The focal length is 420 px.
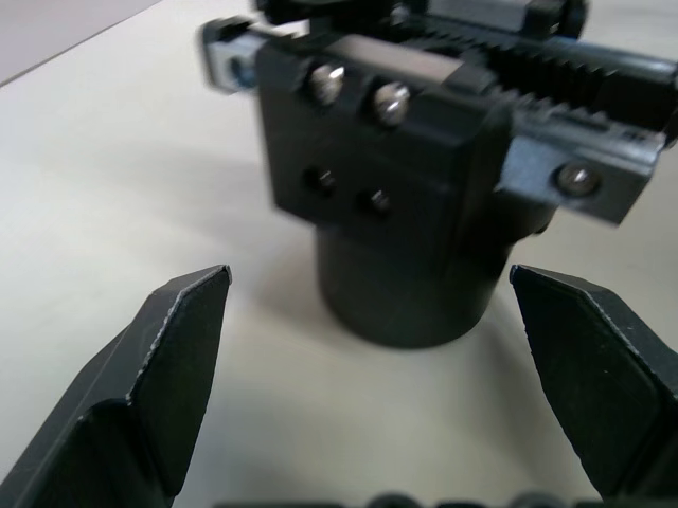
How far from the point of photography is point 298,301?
118 millimetres

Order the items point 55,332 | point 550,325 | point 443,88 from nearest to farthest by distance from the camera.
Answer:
point 443,88, point 550,325, point 55,332

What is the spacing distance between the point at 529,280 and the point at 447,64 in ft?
0.172

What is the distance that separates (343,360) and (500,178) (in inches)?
2.35

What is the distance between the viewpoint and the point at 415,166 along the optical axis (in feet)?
0.207

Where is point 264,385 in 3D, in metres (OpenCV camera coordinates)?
(-0.018, 0.032, 0.100)

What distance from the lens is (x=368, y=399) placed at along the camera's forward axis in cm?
9.8

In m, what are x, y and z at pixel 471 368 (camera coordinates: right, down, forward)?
(0.033, 0.029, 0.103)

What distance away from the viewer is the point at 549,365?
0.271 feet

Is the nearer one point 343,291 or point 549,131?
point 549,131

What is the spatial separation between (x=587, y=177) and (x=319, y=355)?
0.235ft

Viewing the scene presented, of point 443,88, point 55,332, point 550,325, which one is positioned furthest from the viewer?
point 55,332

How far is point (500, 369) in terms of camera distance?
0.102 m

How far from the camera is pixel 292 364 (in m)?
0.104

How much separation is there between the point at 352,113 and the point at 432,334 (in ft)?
0.206

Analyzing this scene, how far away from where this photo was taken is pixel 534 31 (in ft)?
0.253

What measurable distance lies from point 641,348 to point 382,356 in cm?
5.7

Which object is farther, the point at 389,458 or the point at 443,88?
the point at 389,458

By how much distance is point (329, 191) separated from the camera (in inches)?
2.99

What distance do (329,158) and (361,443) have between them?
62 mm

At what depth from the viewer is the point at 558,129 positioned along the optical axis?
0.063 meters

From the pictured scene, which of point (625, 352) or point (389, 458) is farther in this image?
point (389, 458)

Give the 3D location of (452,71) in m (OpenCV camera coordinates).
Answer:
(0.017, -0.027, 0.062)
